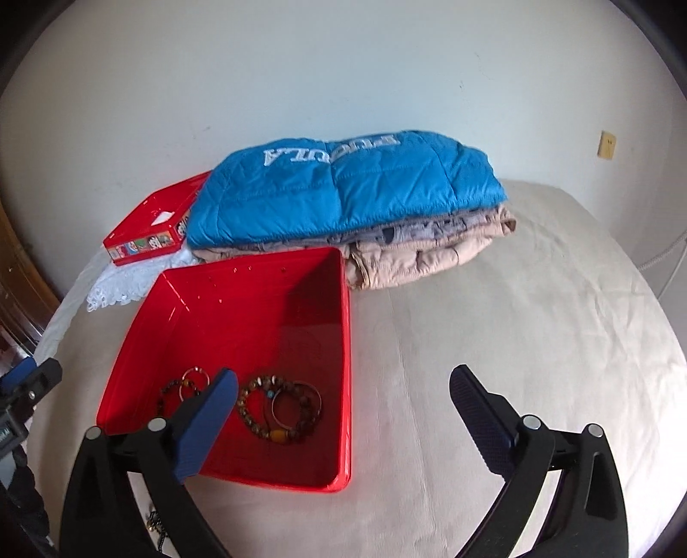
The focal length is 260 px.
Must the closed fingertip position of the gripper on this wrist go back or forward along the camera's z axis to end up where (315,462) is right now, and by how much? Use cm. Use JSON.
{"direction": "forward", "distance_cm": 6.1}

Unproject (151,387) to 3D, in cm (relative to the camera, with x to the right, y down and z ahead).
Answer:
(-23.6, 11.7, 24.6)

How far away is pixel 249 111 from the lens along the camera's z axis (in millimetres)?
447

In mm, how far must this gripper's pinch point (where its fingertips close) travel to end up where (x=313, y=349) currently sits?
150

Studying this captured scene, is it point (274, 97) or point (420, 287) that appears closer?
point (420, 287)

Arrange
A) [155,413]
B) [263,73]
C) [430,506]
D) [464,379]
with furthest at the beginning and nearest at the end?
1. [263,73]
2. [155,413]
3. [430,506]
4. [464,379]

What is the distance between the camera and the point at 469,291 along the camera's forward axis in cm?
30.0

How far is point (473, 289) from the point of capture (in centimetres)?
30.1

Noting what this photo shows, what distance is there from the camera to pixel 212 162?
525 mm

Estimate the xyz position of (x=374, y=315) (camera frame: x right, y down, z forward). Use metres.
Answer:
(0.034, 0.026, 0.294)

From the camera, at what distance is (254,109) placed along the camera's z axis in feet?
1.46

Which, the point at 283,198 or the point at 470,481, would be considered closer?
the point at 470,481

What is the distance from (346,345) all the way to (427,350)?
4.01 inches

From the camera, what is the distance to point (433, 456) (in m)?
0.18

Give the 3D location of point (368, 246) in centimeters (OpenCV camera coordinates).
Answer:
(3.1, -5.8, 32.7)

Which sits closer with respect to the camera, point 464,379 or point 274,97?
point 464,379

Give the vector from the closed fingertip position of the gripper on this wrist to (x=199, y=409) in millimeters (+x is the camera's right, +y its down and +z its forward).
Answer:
(-50, 3, -56)

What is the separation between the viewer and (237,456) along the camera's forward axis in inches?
7.71

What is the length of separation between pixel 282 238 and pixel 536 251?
39.0cm

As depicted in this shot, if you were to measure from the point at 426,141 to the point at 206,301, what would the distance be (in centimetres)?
40.4

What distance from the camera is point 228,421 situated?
0.727ft

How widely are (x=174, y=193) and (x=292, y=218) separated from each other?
1.587 feet

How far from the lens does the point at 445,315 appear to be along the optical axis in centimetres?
28.2

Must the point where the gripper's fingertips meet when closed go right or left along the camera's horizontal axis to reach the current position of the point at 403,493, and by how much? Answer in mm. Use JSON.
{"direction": "right", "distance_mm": 47}

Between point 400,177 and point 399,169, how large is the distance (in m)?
0.01

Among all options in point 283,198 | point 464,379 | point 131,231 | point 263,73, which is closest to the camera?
point 464,379

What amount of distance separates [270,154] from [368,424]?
1.361 feet
